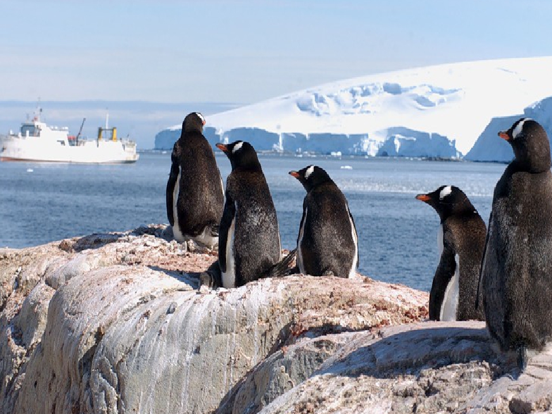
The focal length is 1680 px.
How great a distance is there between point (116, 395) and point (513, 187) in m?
3.78

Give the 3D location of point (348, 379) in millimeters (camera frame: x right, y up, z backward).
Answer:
(359, -854, -8304)

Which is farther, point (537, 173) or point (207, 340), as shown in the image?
point (207, 340)

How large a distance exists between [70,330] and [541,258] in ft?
17.0

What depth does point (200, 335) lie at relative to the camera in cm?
1085

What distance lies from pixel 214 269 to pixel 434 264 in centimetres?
3200

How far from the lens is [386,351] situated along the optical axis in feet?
27.5

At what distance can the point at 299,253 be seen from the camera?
508 inches

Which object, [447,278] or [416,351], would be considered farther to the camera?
[447,278]

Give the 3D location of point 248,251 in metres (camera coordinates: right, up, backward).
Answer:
(-0.21, -0.35, -13.06)

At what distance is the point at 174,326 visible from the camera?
11.0 meters

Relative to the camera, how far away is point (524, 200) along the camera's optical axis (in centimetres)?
822

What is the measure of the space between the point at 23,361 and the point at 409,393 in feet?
23.5

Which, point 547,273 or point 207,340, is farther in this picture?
point 207,340

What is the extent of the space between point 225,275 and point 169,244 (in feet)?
9.85

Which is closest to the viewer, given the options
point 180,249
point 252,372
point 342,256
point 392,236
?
point 252,372

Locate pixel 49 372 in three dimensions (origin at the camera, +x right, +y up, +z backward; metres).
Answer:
(-1.79, -1.31, -13.24)

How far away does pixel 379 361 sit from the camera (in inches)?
327

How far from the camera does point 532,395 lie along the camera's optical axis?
7112 mm

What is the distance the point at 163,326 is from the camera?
435 inches

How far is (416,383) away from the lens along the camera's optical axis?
25.7 feet

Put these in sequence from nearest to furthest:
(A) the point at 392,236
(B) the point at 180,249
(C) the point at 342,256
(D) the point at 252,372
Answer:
(D) the point at 252,372, (C) the point at 342,256, (B) the point at 180,249, (A) the point at 392,236

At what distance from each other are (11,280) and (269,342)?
5.90 meters
